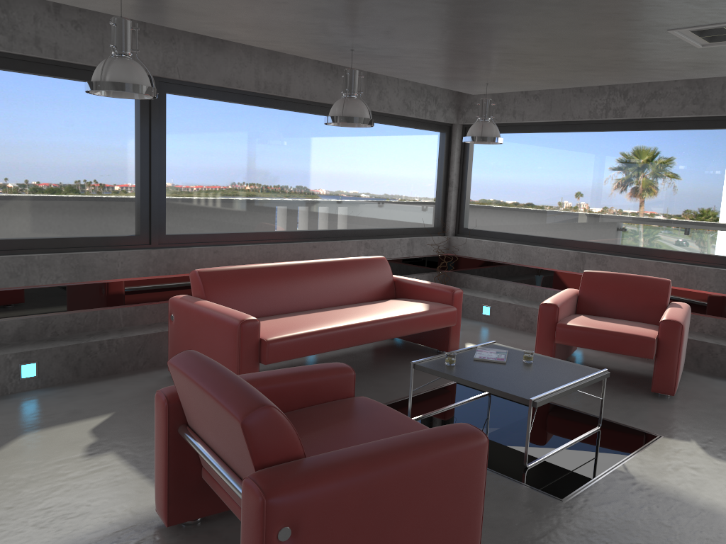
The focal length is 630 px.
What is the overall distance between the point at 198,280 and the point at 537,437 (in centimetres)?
283

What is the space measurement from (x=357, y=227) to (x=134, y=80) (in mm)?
4207

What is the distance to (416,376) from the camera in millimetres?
5457

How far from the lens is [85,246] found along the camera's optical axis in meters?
5.22

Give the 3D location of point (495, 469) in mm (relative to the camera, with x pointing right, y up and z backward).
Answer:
(793, -1177, -3748)

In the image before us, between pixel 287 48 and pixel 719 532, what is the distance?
13.8 feet

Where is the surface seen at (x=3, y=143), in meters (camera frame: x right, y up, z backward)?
(-2.71, 0.97, -4.74)

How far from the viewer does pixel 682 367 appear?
5.48 metres

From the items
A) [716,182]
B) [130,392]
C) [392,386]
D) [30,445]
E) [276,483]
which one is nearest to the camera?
[276,483]

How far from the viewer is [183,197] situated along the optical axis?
5.85 m

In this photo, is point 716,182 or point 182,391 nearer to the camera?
point 182,391

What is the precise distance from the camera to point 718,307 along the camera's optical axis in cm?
624

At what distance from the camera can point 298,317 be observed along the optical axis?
17.1 ft

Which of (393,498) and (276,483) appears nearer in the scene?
(276,483)

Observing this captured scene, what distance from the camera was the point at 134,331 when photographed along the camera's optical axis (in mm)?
5317

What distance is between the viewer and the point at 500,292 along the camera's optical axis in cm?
802

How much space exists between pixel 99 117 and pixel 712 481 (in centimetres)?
517

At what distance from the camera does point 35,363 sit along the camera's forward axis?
15.3 feet

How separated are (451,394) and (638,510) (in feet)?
6.20

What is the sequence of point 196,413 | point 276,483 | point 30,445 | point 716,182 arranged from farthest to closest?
point 716,182 → point 30,445 → point 196,413 → point 276,483

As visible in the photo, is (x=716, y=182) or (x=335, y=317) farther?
(x=716, y=182)

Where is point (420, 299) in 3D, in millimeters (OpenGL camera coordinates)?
(575, -275, -6331)

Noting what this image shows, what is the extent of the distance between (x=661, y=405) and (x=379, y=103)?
14.3ft
